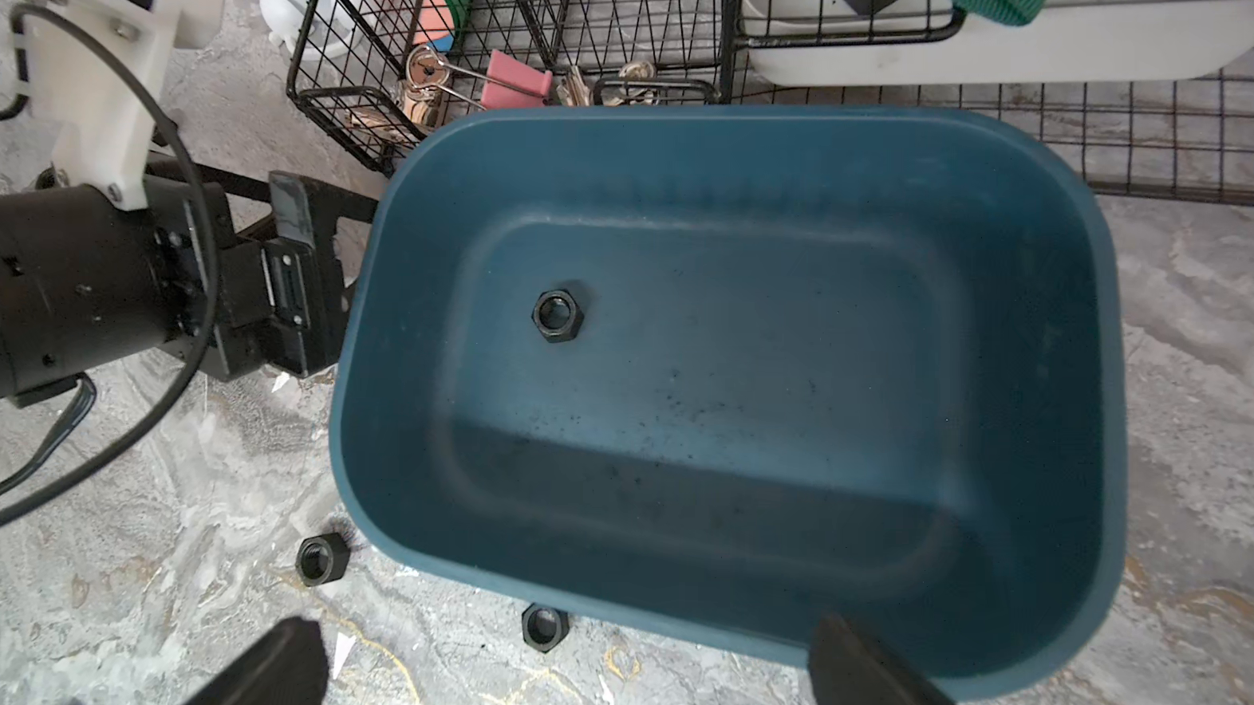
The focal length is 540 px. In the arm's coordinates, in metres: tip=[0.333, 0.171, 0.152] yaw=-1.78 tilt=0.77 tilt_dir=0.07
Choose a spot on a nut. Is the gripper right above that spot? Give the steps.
Nut: pixel (543, 626)
Spot straight below the gripper: (657, 566)
Error right in the picture ≈ -0.051 m
Error up in the picture ≈ -0.026 m
Picture right, in the arm's axes = (cos(yaw), sin(yaw)) = (cos(-1.78), sin(-1.78)) = (-0.208, -0.978)
Picture up, in the arm's axes = (-sin(yaw), cos(yaw)) = (0.978, -0.208)
Move = error right × picture right + error up × picture up = -0.051 × (-0.208, -0.978) + (-0.026) × (0.978, -0.208) = (-0.015, 0.055) m
New position = tip + move = (0.333, 0.171) + (-0.015, 0.055) = (0.318, 0.226) m
Length of the move = √((-0.015)² + 0.055²) = 0.057 m
Lined up (within 0.02 m)? 0.057 ≥ 0.02, so no
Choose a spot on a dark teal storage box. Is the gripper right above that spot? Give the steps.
Dark teal storage box: pixel (748, 382)
Spot straight below the gripper: (657, 566)
Error right in the picture ≈ 0.040 m
Error up in the picture ≈ 0.071 m
Picture right, in the arm's axes = (cos(yaw), sin(yaw)) = (cos(-1.78), sin(-1.78)) = (-0.208, -0.978)
Picture up, in the arm's axes = (-sin(yaw), cos(yaw)) = (0.978, -0.208)
Move = error right × picture right + error up × picture up = 0.040 × (-0.208, -0.978) + 0.071 × (0.978, -0.208) = (0.061, -0.054) m
New position = tip + move = (0.333, 0.171) + (0.061, -0.054) = (0.394, 0.117) m
Length of the move = √(0.061² + (-0.054)²) = 0.081 m
Lined up (within 0.02 m)? 0.081 ≥ 0.02, so no
